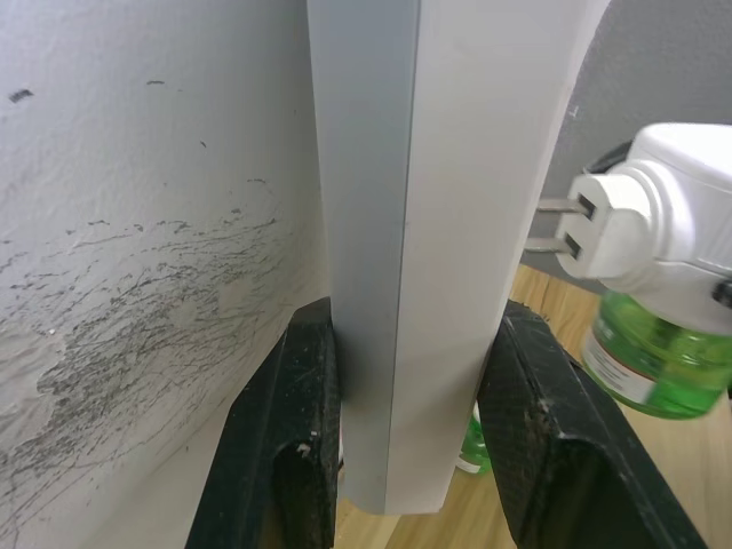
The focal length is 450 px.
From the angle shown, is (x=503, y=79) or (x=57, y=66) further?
(x=57, y=66)

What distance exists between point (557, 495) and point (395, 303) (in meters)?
0.04

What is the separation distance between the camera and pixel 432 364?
0.08 metres

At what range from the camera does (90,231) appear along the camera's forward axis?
0.10m

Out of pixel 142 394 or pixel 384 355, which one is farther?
pixel 142 394

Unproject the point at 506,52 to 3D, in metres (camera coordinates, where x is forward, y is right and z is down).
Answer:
(0.052, 0.017, -0.025)

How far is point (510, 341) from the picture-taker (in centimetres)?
7.2

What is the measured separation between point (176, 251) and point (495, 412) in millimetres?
94

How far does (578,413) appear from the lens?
0.06 meters

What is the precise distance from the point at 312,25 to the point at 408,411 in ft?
0.21

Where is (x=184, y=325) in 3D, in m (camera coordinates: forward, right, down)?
(0.145, -0.056, 0.018)

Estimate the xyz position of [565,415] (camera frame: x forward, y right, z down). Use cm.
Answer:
(6.0, 2.7, 2.0)

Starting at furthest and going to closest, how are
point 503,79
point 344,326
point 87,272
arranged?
point 87,272 > point 344,326 > point 503,79

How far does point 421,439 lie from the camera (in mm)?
91

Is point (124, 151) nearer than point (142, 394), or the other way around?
point (124, 151)

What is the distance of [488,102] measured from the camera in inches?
2.15

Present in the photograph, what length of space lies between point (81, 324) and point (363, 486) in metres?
0.08

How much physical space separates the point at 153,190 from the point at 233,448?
0.247 feet

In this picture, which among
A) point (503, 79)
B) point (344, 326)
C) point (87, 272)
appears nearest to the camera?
point (503, 79)

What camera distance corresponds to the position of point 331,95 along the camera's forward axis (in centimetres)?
5.8

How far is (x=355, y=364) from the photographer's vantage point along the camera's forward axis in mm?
79

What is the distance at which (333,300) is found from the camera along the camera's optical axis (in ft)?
0.24

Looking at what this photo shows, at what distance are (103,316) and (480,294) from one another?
95 mm
